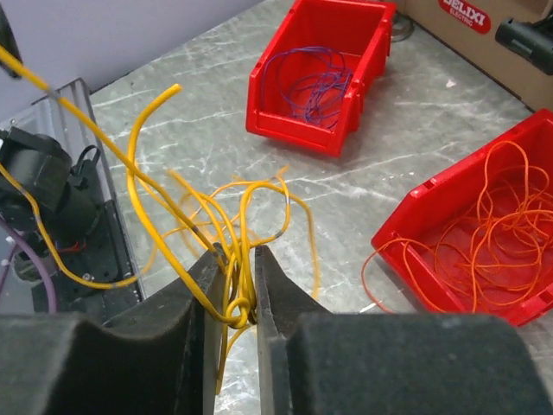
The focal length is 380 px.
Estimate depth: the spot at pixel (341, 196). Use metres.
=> 0.420 metres
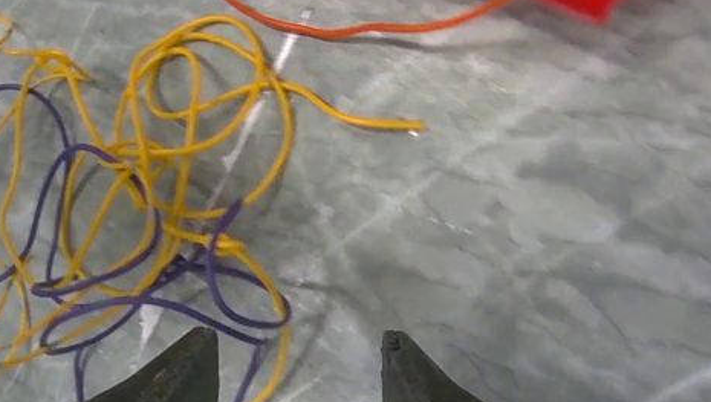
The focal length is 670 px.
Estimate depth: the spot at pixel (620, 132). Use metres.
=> 0.161 metres
